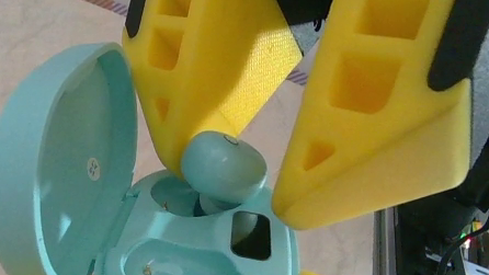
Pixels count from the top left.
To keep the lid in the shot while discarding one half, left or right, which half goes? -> right
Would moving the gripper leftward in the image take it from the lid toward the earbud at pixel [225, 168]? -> no
